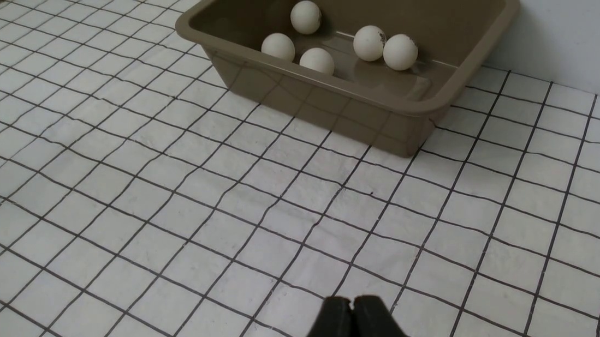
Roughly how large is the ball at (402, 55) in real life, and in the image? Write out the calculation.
Actual size ≈ 4.1 cm
Endpoints: (387, 40), (412, 65)
Size in pixels = sqrt((412 - 387)^2 + (65 - 40)^2) = 35 px
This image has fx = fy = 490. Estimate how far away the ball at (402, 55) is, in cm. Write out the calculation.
Depth = focal length * actual size / size in pixels = 490 * 4.1 / 35 = 57.4 cm
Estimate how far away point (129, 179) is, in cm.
51.3
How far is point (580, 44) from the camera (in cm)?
53.4
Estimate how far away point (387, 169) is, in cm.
50.4
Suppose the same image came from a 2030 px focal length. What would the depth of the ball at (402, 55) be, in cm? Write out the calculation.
Depth = focal length * actual size / size in pixels = 2030 * 4.1 / 35 = 237.8 cm
